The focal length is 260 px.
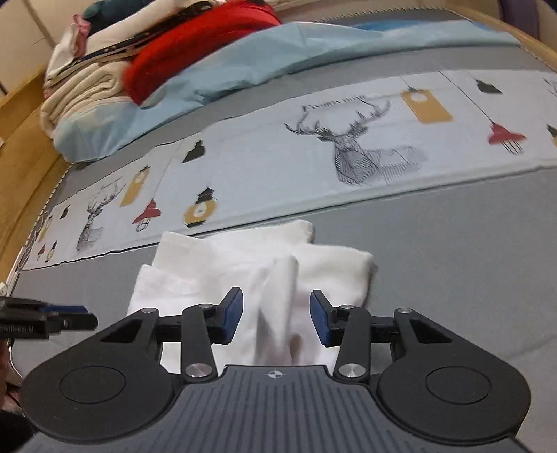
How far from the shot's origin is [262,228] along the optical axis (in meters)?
0.30

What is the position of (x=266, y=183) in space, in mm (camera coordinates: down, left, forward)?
(-73, 14, 373)

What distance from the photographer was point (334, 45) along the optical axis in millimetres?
537

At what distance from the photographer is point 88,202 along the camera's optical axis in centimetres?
65.1

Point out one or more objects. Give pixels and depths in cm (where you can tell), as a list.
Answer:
- white garment (243, 272)
- bed (452, 272): 20.4 cm

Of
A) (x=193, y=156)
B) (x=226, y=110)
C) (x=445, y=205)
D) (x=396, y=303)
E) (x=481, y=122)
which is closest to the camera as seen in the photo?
(x=396, y=303)

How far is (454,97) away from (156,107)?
0.87 m

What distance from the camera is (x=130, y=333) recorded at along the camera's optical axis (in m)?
0.08

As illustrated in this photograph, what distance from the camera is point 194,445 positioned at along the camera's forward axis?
0.04 meters

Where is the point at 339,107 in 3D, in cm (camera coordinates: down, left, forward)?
(-23.2, -11.5, 42.9)

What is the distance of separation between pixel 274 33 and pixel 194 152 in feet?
1.34

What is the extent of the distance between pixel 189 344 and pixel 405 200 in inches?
10.77

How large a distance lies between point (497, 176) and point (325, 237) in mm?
240

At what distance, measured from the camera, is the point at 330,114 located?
0.42 metres

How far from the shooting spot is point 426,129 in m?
0.32

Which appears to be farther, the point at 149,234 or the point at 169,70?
the point at 169,70

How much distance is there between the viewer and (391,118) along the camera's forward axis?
0.36 m

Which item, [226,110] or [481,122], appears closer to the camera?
[481,122]
